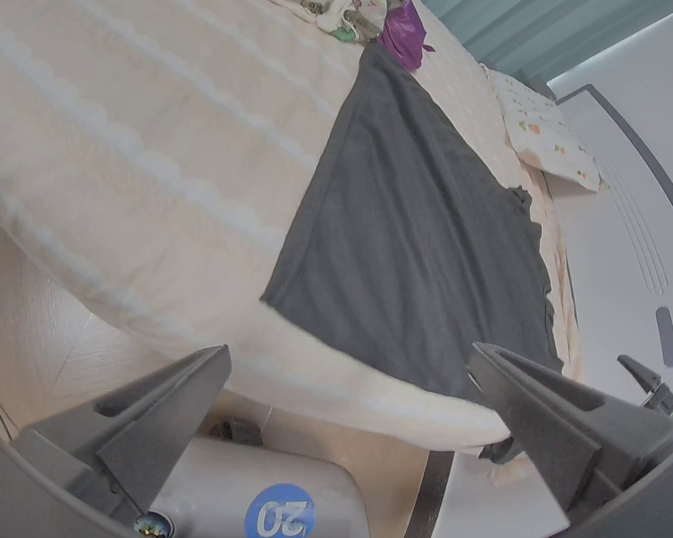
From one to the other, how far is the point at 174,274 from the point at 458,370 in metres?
0.260

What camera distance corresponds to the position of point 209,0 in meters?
0.162

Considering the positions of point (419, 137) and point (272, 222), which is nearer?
point (272, 222)

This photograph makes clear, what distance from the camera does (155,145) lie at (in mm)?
130

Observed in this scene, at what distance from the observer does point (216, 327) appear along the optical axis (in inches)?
5.71

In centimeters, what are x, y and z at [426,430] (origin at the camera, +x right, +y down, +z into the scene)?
(8.9, 16.9, 24.6)

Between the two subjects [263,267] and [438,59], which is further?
[438,59]

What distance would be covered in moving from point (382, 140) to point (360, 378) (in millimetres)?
227

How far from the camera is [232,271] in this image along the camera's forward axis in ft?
0.492

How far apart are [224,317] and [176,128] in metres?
0.123

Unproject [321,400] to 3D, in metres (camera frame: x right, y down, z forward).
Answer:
(-0.011, 0.097, 0.188)

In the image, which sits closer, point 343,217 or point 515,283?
point 343,217

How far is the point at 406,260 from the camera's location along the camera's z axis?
0.751 feet

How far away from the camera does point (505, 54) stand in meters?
1.060

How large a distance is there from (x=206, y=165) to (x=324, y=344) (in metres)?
0.139

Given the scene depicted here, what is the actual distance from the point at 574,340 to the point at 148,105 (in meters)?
0.902

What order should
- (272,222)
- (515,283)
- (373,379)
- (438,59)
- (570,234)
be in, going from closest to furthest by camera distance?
(272,222), (373,379), (515,283), (438,59), (570,234)

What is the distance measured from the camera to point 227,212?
152 millimetres

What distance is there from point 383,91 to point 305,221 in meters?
0.226

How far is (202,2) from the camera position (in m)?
0.158

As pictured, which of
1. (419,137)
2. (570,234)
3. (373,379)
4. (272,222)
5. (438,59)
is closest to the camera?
(272,222)

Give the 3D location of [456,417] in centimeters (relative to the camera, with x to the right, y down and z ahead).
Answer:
(12.1, 15.9, 24.7)

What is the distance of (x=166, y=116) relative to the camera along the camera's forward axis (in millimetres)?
135
